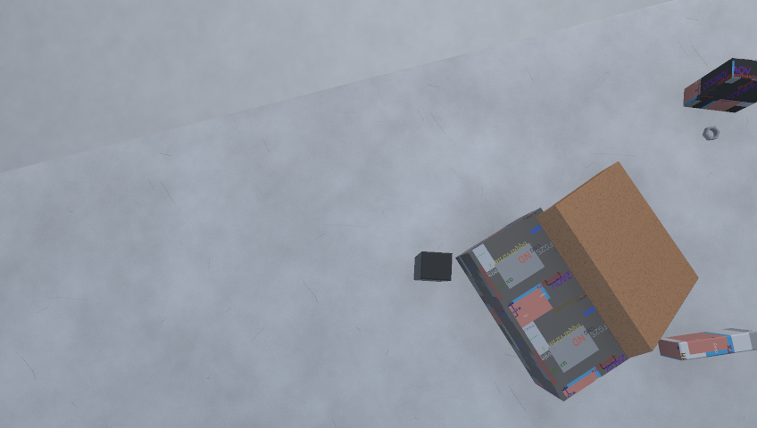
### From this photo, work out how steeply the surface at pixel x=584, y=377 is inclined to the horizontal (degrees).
0

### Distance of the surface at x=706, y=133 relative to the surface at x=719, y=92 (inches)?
1.5

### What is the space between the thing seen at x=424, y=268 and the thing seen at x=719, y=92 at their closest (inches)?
8.9

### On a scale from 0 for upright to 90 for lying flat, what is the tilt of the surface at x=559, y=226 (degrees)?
41

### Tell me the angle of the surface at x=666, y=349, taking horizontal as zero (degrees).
90

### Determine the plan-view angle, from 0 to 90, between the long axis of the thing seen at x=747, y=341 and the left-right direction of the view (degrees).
8

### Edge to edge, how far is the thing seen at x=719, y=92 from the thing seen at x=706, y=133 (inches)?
0.6

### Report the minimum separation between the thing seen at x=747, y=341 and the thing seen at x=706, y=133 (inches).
5.7

